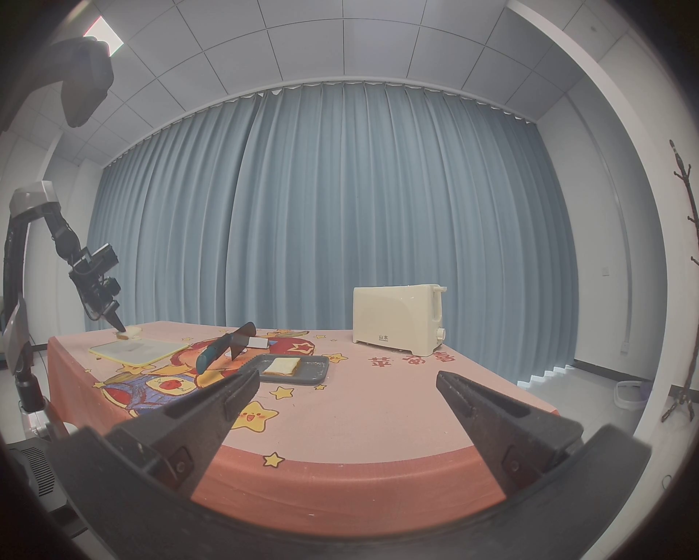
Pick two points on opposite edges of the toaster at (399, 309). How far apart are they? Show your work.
True size: about 15.0 cm
Edges: (398, 349), (400, 286)
Size in pixels = sqrt((400 - 398)^2 + (349 - 286)^2) = 63 px
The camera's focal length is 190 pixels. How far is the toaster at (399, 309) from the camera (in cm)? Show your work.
Depth = focal length * true size / size in pixels = 190 * 15.0 / 63 = 45.2 cm
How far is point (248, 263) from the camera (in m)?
1.241
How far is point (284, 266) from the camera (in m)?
1.209
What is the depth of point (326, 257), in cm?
122.9
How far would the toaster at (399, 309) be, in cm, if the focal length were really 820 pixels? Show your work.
Depth = focal length * true size / size in pixels = 820 * 15.0 / 63 = 195.2 cm
